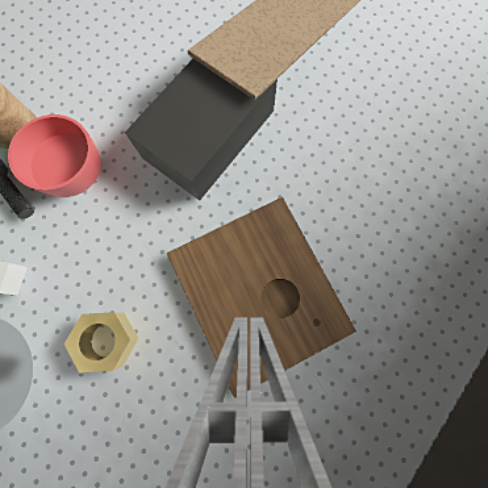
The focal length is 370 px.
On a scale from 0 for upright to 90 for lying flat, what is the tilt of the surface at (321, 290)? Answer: approx. 90°
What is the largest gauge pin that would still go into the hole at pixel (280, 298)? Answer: approx. 0.028 m
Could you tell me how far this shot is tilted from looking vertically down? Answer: approx. 11°
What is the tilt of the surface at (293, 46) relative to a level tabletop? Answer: approx. 15°
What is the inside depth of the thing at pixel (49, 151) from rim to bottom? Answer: approx. 0.021 m
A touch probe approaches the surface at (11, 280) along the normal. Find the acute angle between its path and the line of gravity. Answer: approx. 89°
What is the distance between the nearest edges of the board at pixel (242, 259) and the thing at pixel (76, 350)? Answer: approx. 0.045 m
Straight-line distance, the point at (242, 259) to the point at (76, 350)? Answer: approx. 0.128 m
